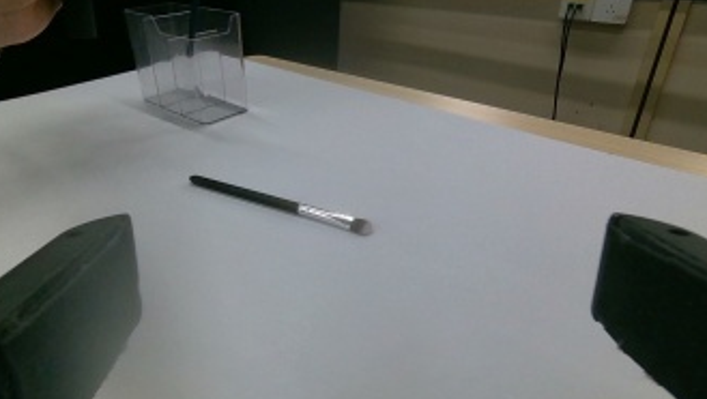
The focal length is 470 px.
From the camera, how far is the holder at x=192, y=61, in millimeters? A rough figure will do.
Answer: 432
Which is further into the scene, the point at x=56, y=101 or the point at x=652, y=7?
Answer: point at x=652, y=7
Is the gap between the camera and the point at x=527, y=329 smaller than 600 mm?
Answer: yes
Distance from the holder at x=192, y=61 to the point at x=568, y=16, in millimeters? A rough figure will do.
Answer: 1263
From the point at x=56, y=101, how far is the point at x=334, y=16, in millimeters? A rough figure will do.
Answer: 1021
